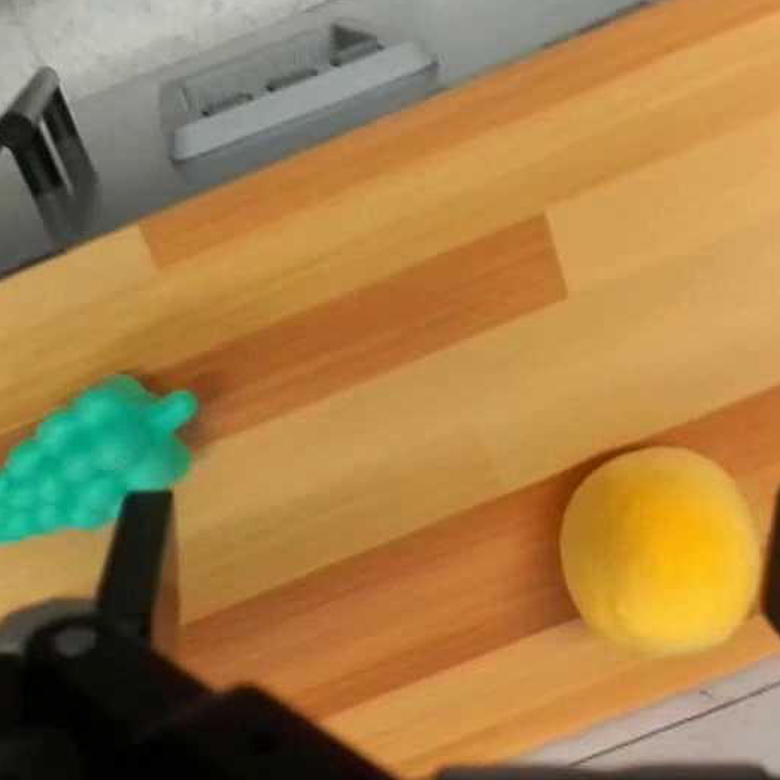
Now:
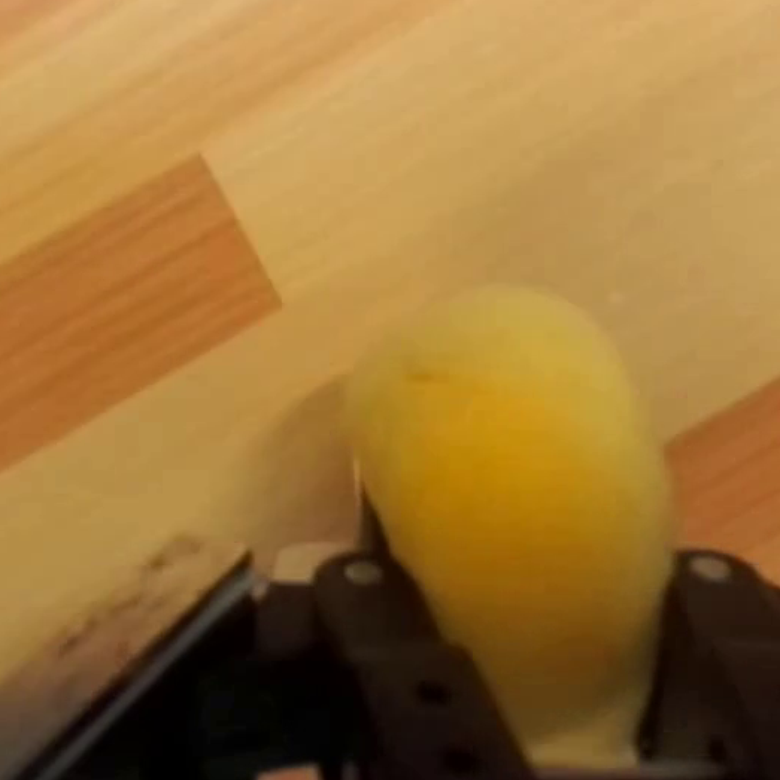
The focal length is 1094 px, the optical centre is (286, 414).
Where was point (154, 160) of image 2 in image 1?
[520, 212]
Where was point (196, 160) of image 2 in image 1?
[540, 215]
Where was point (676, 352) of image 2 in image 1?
[773, 345]
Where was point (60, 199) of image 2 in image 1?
[466, 226]
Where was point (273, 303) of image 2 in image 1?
[563, 294]
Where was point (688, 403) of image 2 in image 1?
[774, 373]
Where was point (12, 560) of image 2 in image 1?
[395, 413]
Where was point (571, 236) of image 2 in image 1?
[731, 276]
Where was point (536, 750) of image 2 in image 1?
on the gripper
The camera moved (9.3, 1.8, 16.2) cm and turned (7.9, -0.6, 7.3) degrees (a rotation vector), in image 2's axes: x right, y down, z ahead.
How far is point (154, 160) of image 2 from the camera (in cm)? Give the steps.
In image 1: (520, 212)
Lens distortion: small
Corrected for the turn = (520, 212) rotated by (-7.9, 0.6, -7.3) degrees = (510, 336)
Disparity in x = 510 − 154 = 356 px
Pixels from centre = 510 − 286 = 224 px
Depth = (focal length × move right − pixels from centre × move ahead) / disparity = (1094 × 9.3 − 224 × 16.2) / 356 = (10174.2 − 3628.8) / 356 = 6545.4 / 356 = 18.4 cm
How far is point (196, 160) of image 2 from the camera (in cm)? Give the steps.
In image 1: (540, 215)
Lens distortion: small
Corrected for the turn = (540, 215) rotated by (-7.9, 0.6, -7.3) degrees = (530, 337)
Disparity in x = 530 − 196 = 334 px
Pixels from centre = 530 − 286 = 244 px
Depth = (focal length × move right − pixels from centre × move ahead) / disparity = (1094 × 9.3 − 244 × 16.2) / 334 = (10174.2 − 3952.8) / 334 = 6221.4 / 334 = 18.6 cm
